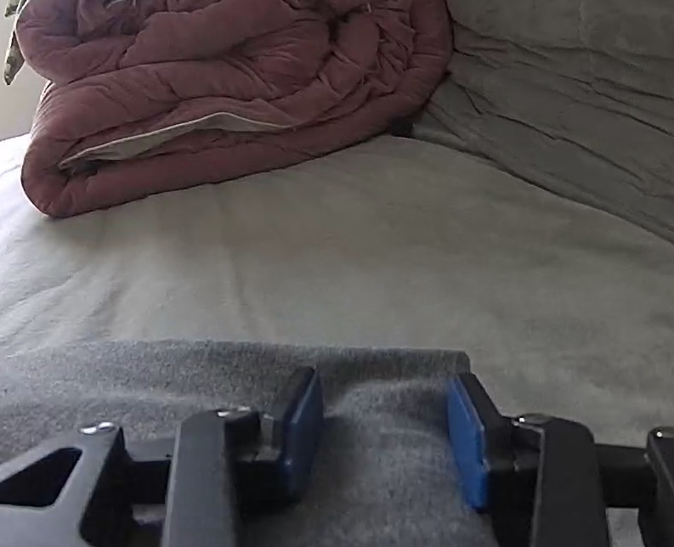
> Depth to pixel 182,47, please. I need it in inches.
Roughly 25.0 inches
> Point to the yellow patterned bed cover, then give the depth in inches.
I can't find the yellow patterned bed cover in this picture.
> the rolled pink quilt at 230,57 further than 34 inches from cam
Nope
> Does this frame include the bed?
Yep
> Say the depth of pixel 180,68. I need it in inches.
Roughly 25.2 inches
